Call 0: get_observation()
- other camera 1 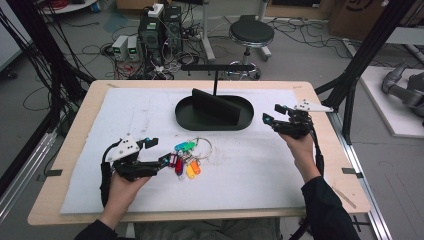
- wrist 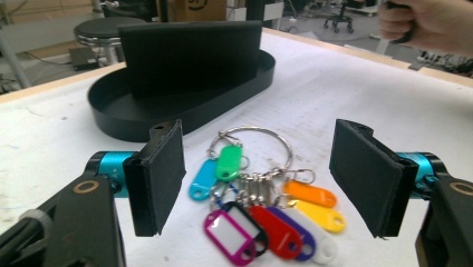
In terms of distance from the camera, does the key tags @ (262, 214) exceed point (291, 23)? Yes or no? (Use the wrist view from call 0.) no
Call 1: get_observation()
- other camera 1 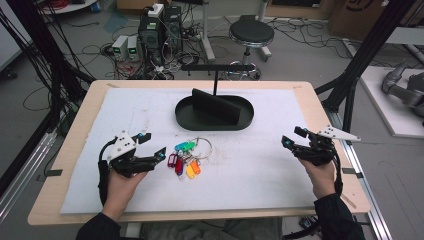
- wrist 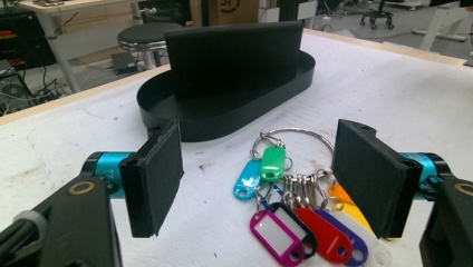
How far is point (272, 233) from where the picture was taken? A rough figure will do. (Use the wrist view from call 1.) approximately 18 cm
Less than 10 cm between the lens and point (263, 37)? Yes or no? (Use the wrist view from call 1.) no
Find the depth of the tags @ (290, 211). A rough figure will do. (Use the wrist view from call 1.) approximately 19 cm
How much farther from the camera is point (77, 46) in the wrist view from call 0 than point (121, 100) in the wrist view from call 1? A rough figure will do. 175 cm
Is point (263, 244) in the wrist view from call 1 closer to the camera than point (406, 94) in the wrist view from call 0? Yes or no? yes
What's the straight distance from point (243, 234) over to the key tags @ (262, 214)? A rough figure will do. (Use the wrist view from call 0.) approximately 2 cm
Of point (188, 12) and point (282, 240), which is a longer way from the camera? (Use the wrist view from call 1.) point (188, 12)
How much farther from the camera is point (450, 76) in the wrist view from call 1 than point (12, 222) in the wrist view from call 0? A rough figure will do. 22 cm
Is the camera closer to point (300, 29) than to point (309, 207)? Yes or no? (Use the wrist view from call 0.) no
